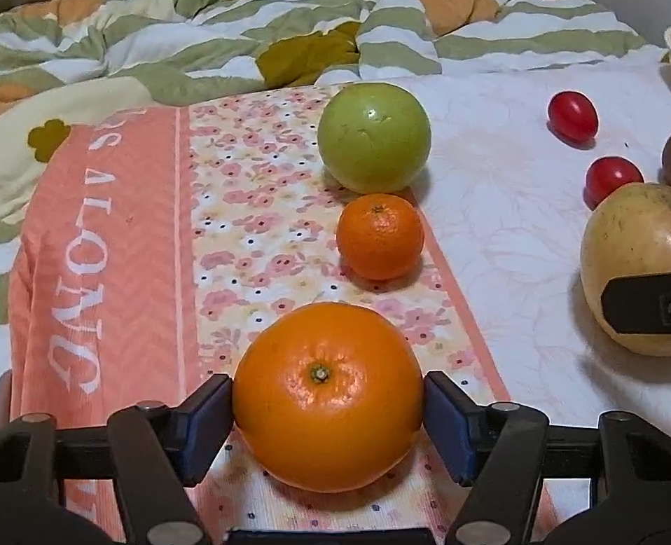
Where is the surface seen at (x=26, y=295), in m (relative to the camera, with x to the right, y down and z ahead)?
(-0.126, 0.010, 0.188)

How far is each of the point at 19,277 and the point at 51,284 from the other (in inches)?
0.60

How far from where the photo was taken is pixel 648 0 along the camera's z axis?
0.94 metres

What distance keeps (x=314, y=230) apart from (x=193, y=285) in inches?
2.40

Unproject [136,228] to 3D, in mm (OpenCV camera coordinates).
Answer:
(-96, -21, 239)

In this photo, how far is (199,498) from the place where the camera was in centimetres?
15.9

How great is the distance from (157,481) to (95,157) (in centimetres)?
23.9

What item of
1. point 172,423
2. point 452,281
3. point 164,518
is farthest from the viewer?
point 452,281

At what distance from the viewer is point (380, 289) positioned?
0.712ft

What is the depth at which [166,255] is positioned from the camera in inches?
9.06

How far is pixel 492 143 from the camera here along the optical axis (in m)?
0.29

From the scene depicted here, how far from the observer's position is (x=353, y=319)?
148 mm

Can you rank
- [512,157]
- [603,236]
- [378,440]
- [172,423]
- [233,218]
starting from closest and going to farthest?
[172,423], [378,440], [603,236], [233,218], [512,157]

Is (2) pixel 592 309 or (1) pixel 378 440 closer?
(1) pixel 378 440

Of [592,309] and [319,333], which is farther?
[592,309]

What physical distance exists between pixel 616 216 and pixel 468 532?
0.15m

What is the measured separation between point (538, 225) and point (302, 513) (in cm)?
17.2

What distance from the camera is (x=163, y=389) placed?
0.609 feet

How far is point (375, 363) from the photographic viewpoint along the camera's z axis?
138 millimetres

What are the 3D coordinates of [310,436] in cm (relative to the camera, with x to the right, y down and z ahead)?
(-0.6, 4.2, 13.1)

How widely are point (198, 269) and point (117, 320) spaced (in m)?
0.04

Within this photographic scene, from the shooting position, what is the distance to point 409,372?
143mm

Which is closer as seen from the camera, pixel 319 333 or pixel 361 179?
pixel 319 333
